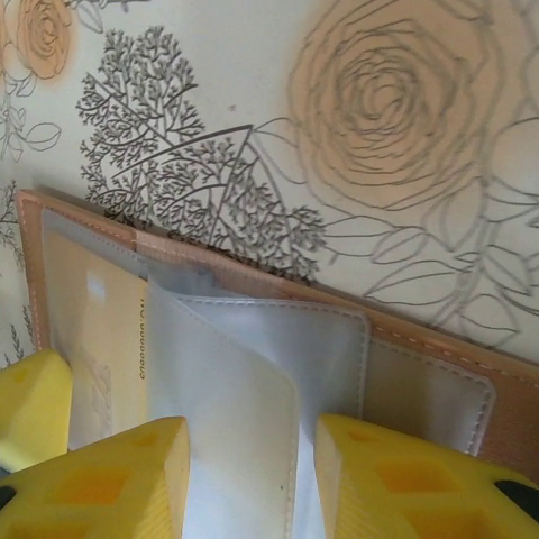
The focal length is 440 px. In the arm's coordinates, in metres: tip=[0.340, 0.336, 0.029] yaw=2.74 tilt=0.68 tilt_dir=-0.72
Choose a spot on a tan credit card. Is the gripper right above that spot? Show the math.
Tan credit card: at (98, 300)
Where the gripper would land: (285, 409)
Offset right in the picture: about -0.068 m
Offset up in the picture: about 0.015 m
Picture right, in the arm's axes = (cos(yaw), sin(yaw)) = (cos(2.74), sin(2.74)) = (-0.920, 0.391)
Picture up, in the arm's axes = (-sin(yaw), cos(yaw)) = (-0.391, -0.920)
Move = offset right * picture right + offset up * picture up = -0.068 * (-0.920, 0.391) + 0.015 * (-0.391, -0.920) = (0.057, -0.040) m
New position = tip + move = (0.340, 0.336) + (0.057, -0.040) = (0.397, 0.296) m
Distance to move = sqrt(0.057^2 + (-0.040)^2) = 0.070 m
Lined up (within 0.02 m)? 0.070 >= 0.02, so no
